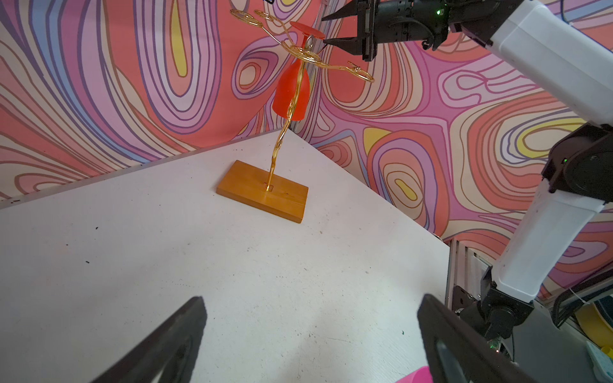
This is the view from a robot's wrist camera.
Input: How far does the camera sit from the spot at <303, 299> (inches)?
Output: Close to 15.8 inches.
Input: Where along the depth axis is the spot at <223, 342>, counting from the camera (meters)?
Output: Looks like 0.314 meters.
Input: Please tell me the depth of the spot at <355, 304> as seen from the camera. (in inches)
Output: Its depth is about 16.9 inches.
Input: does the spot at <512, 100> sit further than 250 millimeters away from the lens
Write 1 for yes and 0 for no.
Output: 1
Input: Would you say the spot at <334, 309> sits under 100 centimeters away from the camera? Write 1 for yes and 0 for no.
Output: 1
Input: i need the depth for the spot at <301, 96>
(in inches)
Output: The camera is 18.7 inches from the spot at <301, 96>.
